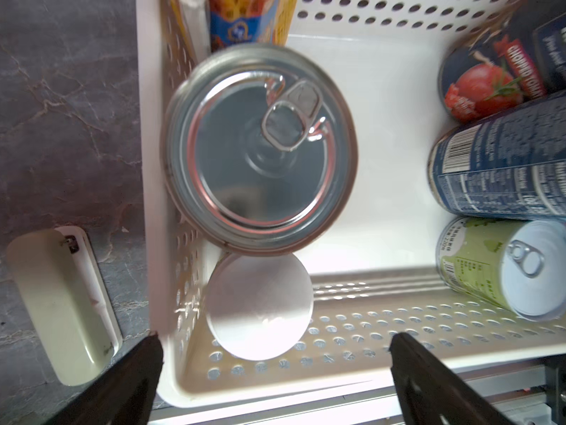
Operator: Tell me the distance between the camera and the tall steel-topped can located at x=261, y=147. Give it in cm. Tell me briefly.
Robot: Approximately 10.8cm.
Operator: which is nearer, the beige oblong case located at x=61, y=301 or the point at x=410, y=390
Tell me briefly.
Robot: It looks like the point at x=410, y=390 is nearer.
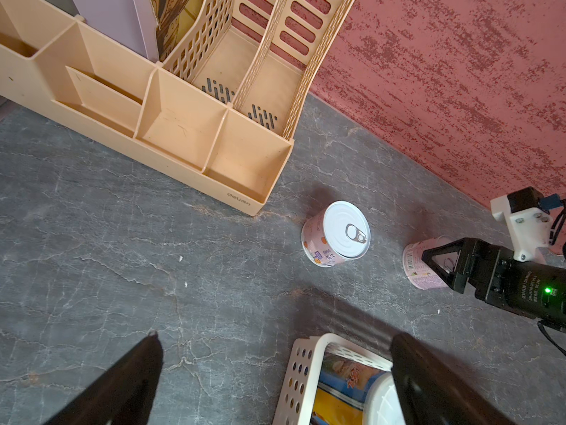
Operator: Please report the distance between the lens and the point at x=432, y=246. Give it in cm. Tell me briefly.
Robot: The point at x=432, y=246 sits about 38.8cm away.
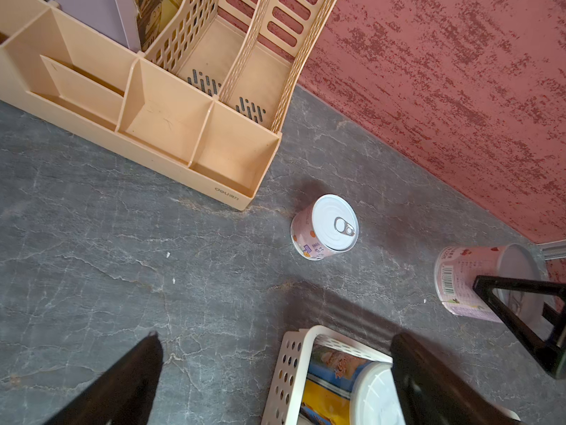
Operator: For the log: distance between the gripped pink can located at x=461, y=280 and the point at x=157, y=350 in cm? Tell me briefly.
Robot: That's roughly 28.4cm.
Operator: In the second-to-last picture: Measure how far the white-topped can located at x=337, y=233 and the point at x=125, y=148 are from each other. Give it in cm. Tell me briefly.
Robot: Close to 27.7cm.
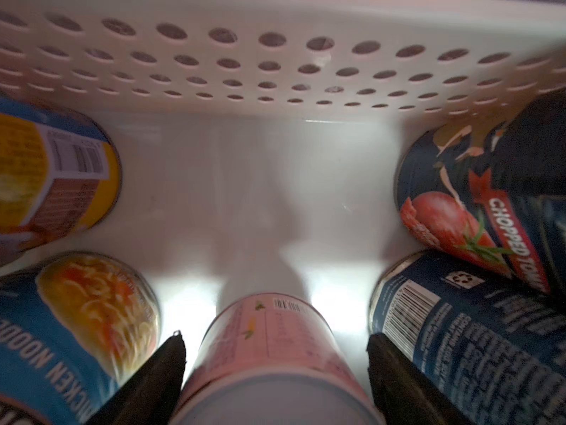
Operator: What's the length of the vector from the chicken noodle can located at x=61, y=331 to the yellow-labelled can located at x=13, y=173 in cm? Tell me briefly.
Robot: I get 5.3cm.
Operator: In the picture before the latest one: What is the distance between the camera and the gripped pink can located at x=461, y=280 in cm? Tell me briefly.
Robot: About 25.3cm from the camera.
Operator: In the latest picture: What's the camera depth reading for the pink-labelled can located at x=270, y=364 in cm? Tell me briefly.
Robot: 6.6cm or so.
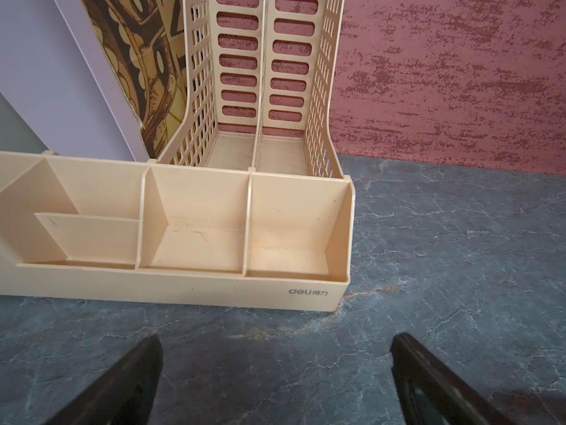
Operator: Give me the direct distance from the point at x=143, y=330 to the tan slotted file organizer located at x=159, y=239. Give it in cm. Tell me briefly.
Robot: Around 6.9cm.
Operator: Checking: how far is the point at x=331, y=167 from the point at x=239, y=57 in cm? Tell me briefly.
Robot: About 24.4cm, straight-line.
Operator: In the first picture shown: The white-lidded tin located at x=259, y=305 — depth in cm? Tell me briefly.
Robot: I'd say 14.3cm.
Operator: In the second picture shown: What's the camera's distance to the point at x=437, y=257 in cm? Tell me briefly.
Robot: Roughly 35.9cm.
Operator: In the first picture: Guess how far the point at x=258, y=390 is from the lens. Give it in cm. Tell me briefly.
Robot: The point at x=258, y=390 sits about 13.9cm away.
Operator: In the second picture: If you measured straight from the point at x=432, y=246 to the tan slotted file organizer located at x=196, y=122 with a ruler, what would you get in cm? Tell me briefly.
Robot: Around 39.0cm.
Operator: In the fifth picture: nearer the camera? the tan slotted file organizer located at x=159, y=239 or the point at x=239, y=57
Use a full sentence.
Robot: The closer one is the tan slotted file organizer located at x=159, y=239.
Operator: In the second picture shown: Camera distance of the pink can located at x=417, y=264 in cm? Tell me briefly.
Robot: Roughly 40.3cm.
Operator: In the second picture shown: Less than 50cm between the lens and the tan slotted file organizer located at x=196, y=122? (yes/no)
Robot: Yes.
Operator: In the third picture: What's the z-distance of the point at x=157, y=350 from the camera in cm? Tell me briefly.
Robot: Roughly 9.2cm from the viewpoint.
